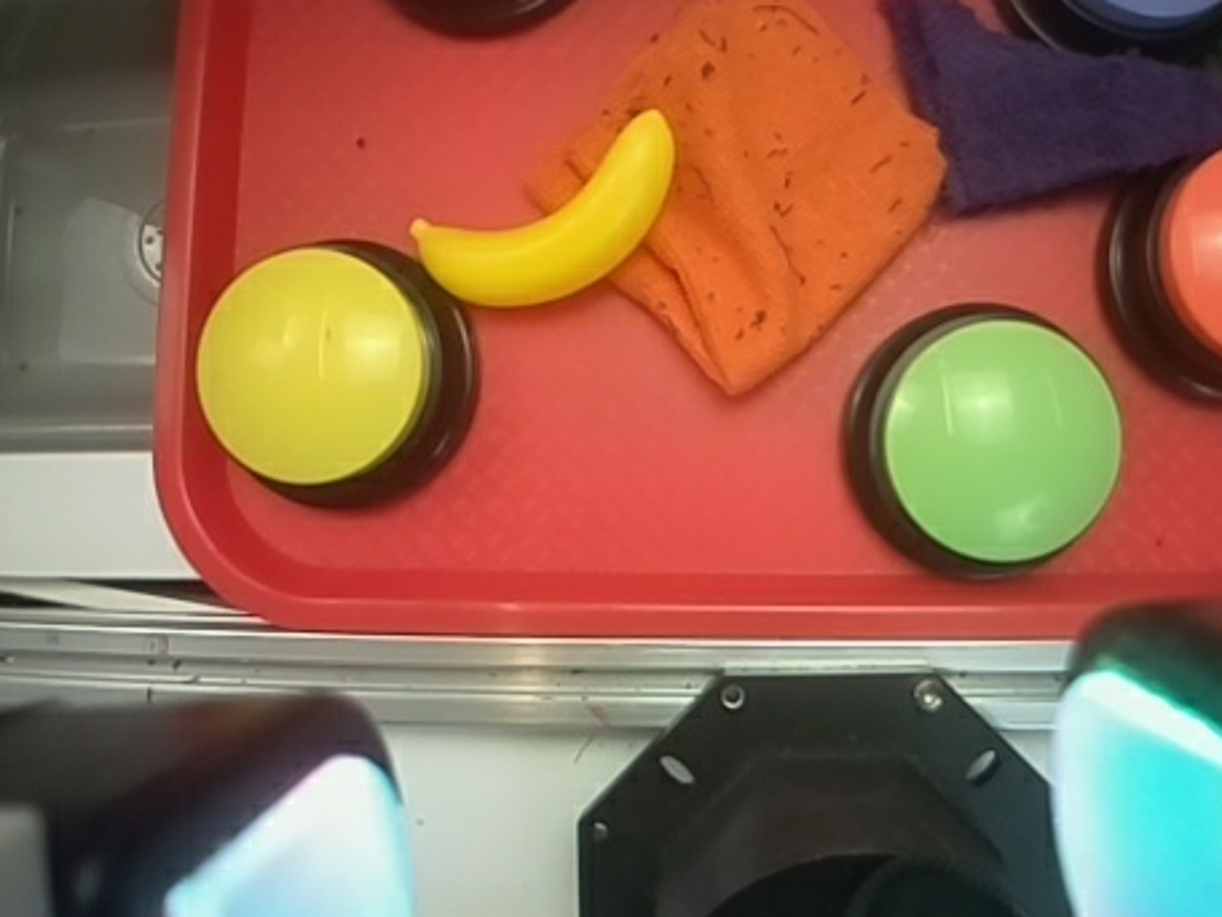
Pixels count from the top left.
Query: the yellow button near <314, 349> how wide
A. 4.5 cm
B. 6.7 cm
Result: B
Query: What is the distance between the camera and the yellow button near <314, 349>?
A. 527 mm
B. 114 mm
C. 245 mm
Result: C
